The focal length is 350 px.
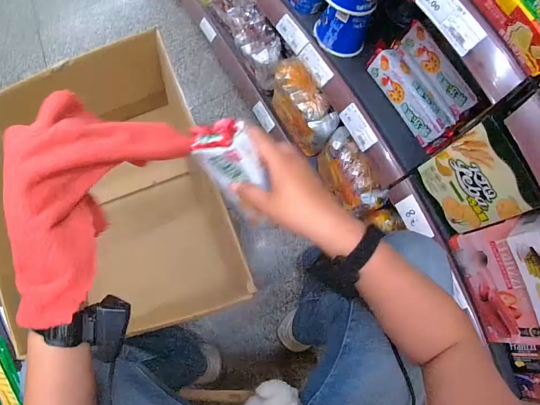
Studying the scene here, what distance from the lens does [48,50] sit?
92.1 centimetres

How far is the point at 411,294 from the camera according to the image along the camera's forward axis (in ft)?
1.043

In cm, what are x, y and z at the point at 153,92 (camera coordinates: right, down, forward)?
(-25.2, -24.0, 70.0)

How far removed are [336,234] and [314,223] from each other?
26 millimetres

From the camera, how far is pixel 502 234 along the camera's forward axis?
0.394 metres

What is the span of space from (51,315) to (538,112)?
49.1 centimetres

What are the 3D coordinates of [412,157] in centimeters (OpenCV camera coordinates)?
(24.0, -6.7, 54.2)

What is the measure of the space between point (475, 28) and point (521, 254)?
10.64 inches

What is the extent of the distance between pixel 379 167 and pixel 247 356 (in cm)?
54.4

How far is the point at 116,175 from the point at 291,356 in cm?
65.3

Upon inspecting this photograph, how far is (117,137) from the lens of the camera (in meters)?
0.357

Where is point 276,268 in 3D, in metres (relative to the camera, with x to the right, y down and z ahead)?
(0.019, 0.168, 0.872)

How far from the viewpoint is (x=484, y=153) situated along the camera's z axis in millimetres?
375

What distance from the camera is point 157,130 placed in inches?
16.93

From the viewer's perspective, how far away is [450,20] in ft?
0.923

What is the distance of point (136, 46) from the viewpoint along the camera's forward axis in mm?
607

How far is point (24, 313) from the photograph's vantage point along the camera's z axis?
0.855 ft
